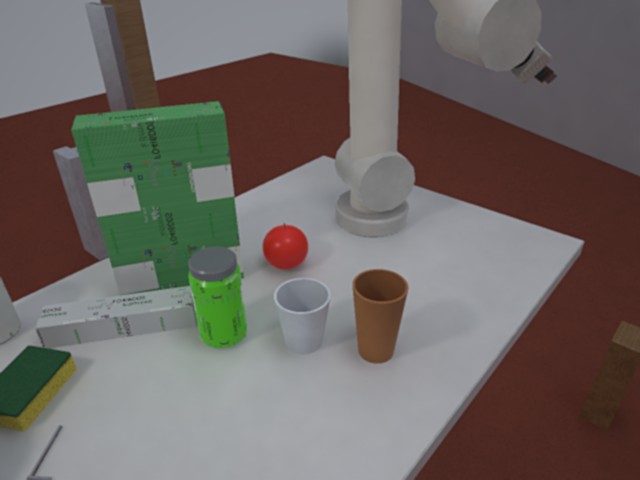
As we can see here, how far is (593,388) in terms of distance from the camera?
1.56 meters

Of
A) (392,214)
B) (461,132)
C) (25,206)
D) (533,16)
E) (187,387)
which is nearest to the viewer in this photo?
(187,387)

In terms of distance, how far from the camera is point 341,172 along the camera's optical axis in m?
0.89

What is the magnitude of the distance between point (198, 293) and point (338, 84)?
480.4 centimetres

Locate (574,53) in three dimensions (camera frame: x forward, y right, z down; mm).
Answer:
(3389, 1745, -1279)

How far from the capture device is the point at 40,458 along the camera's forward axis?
515 mm

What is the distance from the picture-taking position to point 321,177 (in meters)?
1.09

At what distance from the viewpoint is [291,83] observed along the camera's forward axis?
16.887ft

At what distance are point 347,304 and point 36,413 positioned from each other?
1.345 feet

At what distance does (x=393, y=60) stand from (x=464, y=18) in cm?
11.3

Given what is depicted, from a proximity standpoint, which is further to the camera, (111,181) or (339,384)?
(111,181)

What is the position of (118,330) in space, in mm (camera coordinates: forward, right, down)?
(663, -270, 121)

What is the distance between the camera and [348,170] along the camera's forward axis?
2.807 ft

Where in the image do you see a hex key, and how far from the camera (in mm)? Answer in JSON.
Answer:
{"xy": [42, 458], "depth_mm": 516}

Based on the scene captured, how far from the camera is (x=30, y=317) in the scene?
0.71m

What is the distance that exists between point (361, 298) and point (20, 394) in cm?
39.8

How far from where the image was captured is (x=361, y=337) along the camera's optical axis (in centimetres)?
61.1

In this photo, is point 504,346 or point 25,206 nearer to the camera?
point 504,346
